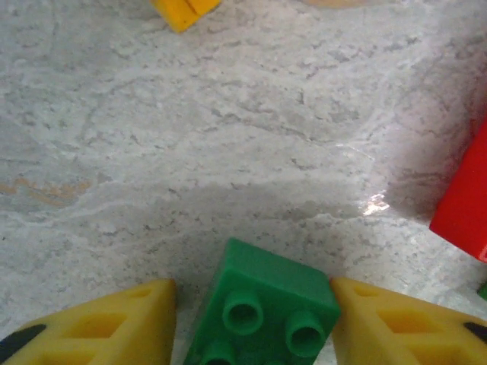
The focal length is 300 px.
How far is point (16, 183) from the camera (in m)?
0.087
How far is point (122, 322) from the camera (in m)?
0.066
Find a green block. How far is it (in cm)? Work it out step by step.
Location: (269, 312)
Edges: (206, 300), (322, 344)
Apparent size = sqrt((322 - 206)^2 + (344 - 300)^2) = 124 px
Actual size ≈ 3.1 cm
Depth = focal length * actual size / apparent size = 300 * 3.1 / 124 = 7.5 cm
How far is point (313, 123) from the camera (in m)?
0.083
